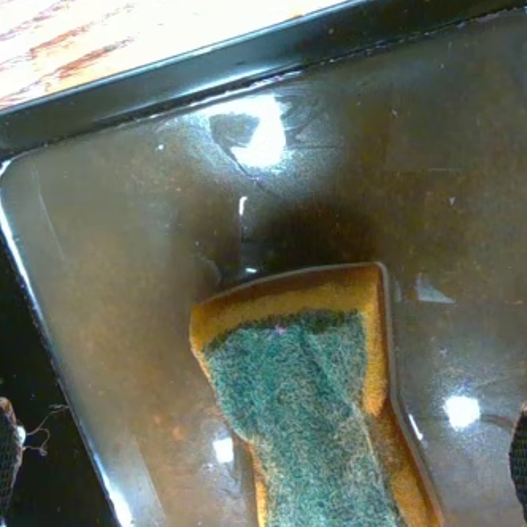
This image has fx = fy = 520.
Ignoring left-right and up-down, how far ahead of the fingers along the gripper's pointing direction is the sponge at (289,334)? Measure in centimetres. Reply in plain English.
About 4 centimetres along the axis.
